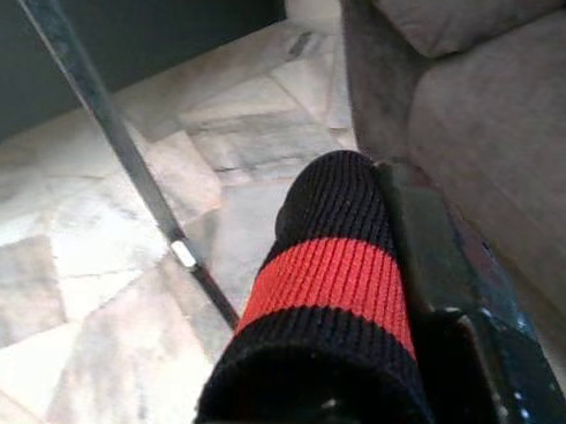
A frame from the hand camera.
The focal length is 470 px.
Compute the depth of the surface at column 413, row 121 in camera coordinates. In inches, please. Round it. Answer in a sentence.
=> It's roughly 25 in from the lens.
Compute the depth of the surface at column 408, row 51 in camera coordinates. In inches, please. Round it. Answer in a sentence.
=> It's roughly 24 in from the lens.
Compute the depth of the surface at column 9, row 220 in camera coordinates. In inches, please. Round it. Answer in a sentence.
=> It's roughly 43 in from the lens.
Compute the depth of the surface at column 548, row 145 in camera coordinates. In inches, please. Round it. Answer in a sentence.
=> It's roughly 19 in from the lens.
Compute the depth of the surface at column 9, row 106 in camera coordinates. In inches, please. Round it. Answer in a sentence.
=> It's roughly 35 in from the lens.
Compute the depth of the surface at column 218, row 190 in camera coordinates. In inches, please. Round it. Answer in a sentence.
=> It's roughly 42 in from the lens.
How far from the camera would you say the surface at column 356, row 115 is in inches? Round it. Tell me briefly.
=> Maybe 34 in.
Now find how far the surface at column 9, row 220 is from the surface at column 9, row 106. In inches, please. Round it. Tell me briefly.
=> Somewhere around 13 in.
